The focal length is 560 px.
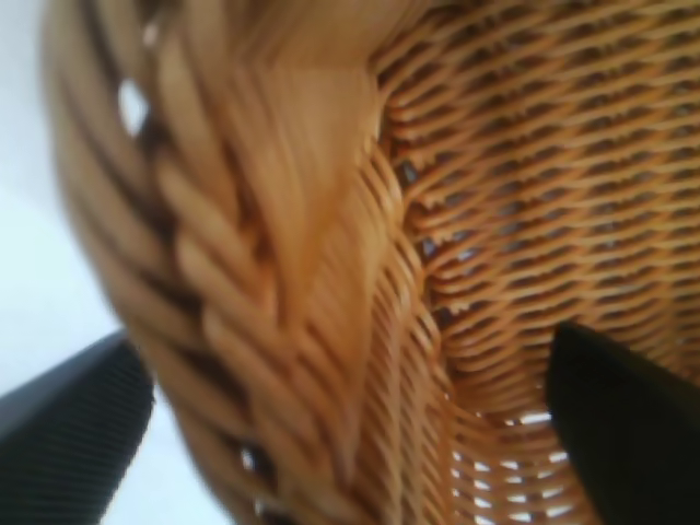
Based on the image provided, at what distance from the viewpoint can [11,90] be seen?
0.122 meters

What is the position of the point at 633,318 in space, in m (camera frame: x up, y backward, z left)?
(-0.020, -0.160, -0.078)

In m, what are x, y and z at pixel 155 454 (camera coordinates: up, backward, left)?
(-0.061, -0.168, 0.059)

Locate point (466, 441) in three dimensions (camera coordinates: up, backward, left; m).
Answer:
(-0.056, -0.165, -0.032)

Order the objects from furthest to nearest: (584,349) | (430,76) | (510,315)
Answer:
1. (510,315)
2. (430,76)
3. (584,349)

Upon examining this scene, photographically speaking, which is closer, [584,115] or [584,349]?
[584,349]

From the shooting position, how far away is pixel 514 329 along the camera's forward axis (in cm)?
15.8

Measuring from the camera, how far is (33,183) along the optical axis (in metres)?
0.130

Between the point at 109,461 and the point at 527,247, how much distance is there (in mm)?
108

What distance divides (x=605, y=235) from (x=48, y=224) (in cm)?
13.9

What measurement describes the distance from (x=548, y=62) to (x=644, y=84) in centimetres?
2.5

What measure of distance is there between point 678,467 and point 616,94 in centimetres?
8.9

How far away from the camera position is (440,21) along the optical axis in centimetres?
12.5

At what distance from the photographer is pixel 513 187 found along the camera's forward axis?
143 millimetres

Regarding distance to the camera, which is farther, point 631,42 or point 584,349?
point 631,42

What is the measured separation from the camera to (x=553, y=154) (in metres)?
0.140

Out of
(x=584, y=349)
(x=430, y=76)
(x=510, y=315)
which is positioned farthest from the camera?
(x=510, y=315)

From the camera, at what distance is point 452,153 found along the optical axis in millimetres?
138

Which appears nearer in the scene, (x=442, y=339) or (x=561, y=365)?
(x=561, y=365)

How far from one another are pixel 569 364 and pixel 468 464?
0.063m

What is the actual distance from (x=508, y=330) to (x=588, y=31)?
0.259 ft

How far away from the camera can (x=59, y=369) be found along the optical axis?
0.099m

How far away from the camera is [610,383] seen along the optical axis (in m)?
0.099
